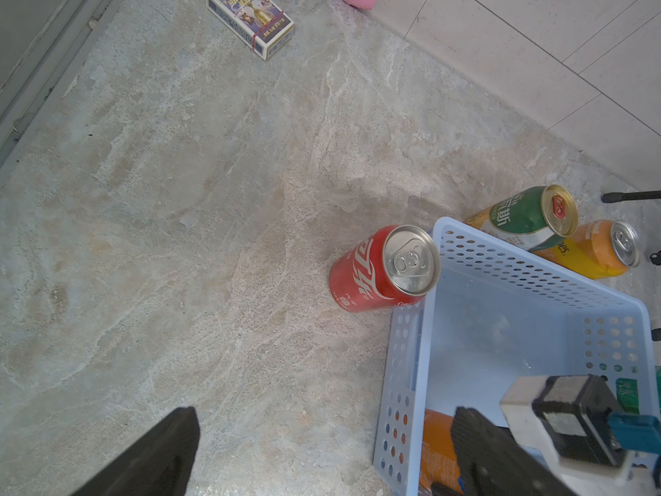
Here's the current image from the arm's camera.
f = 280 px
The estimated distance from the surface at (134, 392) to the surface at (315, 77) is thirty-eight centimetres.
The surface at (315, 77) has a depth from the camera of thirty-seven centimetres.
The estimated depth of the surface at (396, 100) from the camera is forty-one centimetres.
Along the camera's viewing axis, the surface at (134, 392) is twenty-three centimetres out.
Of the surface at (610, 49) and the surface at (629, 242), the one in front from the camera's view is the surface at (629, 242).
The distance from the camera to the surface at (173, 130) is twenty-nine centimetres.
